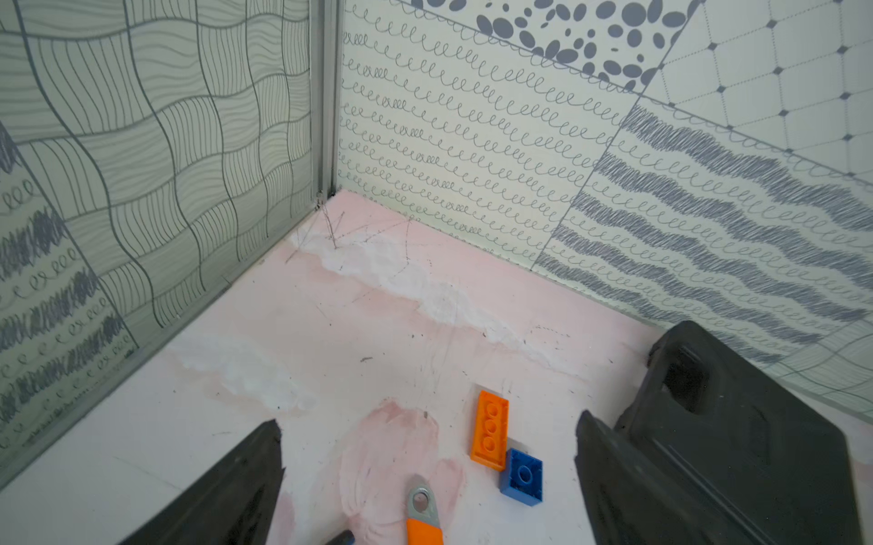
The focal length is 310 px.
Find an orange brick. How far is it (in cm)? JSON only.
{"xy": [492, 411], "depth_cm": 31.7}
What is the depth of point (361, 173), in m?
0.529
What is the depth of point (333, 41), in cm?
40.4
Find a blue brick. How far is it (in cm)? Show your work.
Pixel: (523, 473)
Opposite edges: (502, 471), (542, 482)
Size in pixels = √((542 - 502)² + (482 - 471)²) = 41 px
True size ≈ 3.6 cm
Depth = focal length · true size / size in pixels = 310 · 3.6 / 41 = 27.2 cm
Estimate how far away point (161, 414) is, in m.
0.252
